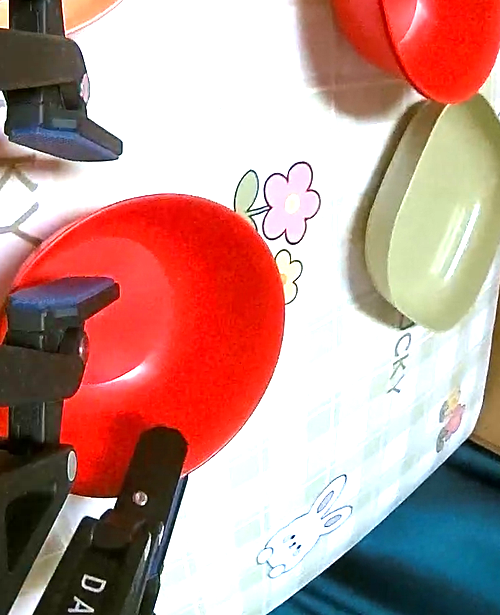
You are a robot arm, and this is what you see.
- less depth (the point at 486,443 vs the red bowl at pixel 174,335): the red bowl at pixel 174,335
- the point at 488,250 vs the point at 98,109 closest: the point at 98,109
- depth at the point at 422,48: 25.8 centimetres
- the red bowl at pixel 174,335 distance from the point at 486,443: 56.2 centimetres
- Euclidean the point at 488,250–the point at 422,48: 18.7 centimetres
